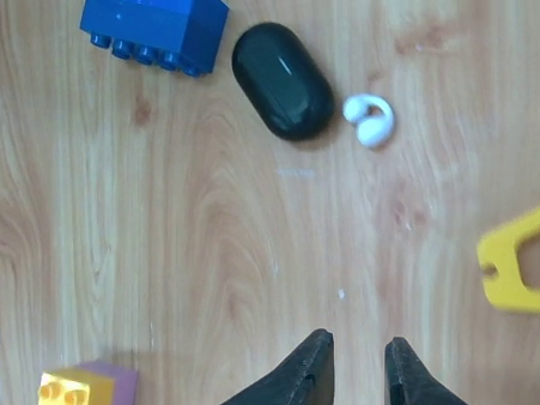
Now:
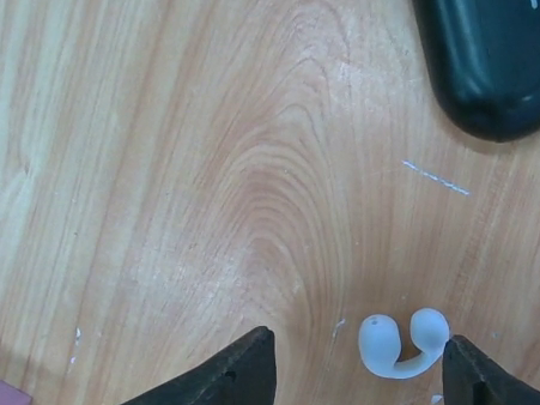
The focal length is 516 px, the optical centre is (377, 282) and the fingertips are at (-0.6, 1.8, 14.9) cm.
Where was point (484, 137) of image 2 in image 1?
[309, 141]
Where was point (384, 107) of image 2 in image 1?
[259, 148]
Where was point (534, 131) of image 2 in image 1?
[326, 127]
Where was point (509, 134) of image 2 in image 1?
[315, 135]
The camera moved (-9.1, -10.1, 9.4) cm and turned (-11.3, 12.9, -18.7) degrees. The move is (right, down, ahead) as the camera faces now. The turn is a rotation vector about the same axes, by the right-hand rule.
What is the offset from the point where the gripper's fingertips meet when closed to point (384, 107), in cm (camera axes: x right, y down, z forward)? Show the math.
In image 1: (259, 148)
Lens distortion: small
With the camera's turn undone = (259, 148) rotated by (11.3, -12.9, 18.7) degrees = (191, -40)
Parallax in x = 191 - 384 = -193 px
Pixels from centre = 191 - 377 = -186 px
Depth = (focal length · move right - pixels from centre · move ahead) / parallax = (516 · (-9.1) - (-186) · 9.4) / (-193) = (-4695.6 - (-1748.4)) / (-193) = -2947.2 / (-193) = 15.3 cm
Right of the camera = (x - centre x) · depth / focal length = (384 - 377) · 15.3 / 516 = 0.2 cm
Down from the camera = (y - centre y) · depth / focal length = (107 - 282) · 15.3 / 516 = -5.2 cm
Offset = (right, down, depth) - fingertips = (0.2, -5.2, 15.3) - (-0.6, 1.8, 14.9) = (0.8, -7.0, 0.4) cm
Would the fingertips close on that exact spot? no
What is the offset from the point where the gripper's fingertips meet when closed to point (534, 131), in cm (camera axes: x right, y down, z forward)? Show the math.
In image 1: (326, 127)
Lens distortion: small
With the camera's turn undone = (326, 127) rotated by (11.3, -12.9, 18.7) degrees = (274, -30)
Parallax in x = 274 - 534 = -260 px
Pixels from centre = 274 - 377 = -103 px
Depth = (focal length · move right - pixels from centre · move ahead) / parallax = (516 · (-9.1) - (-103) · 9.4) / (-260) = (-4695.6 - (-968.2)) / (-260) = -3727.4 / (-260) = 14.3 cm
Right of the camera = (x - centre x) · depth / focal length = (534 - 377) · 14.3 / 516 = 4.4 cm
Down from the camera = (y - centre y) · depth / focal length = (131 - 282) · 14.3 / 516 = -4.2 cm
Offset = (right, down, depth) - fingertips = (4.4, -4.2, 14.3) - (-0.6, 1.8, 14.9) = (5.0, -6.0, -0.6) cm
Would the fingertips close on that exact spot? no
